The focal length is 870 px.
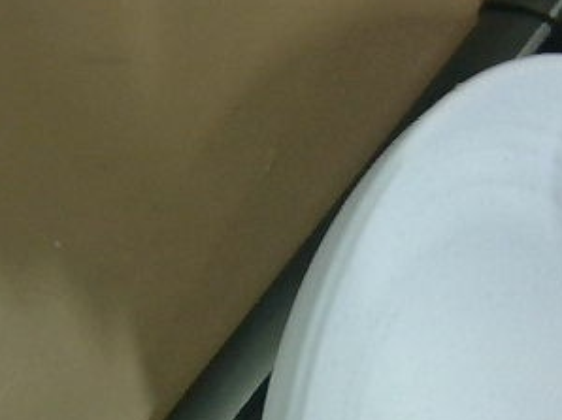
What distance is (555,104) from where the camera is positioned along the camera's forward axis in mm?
195

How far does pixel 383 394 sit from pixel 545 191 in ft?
0.205

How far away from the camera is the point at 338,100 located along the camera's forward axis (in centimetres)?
22.6

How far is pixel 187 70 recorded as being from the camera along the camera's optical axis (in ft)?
0.669

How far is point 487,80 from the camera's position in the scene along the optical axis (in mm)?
178

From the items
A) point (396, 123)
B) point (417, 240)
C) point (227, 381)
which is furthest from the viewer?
point (396, 123)

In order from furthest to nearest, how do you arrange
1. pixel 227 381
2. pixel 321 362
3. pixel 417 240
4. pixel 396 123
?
pixel 396 123
pixel 227 381
pixel 417 240
pixel 321 362

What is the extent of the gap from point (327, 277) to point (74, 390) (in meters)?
0.075

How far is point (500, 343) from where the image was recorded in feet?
0.717

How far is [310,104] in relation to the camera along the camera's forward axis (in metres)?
0.222

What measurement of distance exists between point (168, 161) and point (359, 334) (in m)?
0.061

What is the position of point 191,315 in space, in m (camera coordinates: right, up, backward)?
(-0.022, -0.027, -0.217)

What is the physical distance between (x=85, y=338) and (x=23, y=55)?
0.067 meters

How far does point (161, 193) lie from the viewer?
0.207 m

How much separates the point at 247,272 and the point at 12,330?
61mm

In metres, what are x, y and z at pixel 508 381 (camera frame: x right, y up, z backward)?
(0.057, -0.043, -0.222)

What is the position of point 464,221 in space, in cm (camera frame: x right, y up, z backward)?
(4.1, -0.3, -20.1)

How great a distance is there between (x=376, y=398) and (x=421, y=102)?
8.3cm

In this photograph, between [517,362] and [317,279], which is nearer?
[317,279]

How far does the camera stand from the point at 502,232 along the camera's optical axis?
0.689 ft

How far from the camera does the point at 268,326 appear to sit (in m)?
0.219

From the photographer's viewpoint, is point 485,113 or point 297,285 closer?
point 485,113

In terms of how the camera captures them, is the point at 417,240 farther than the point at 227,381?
No
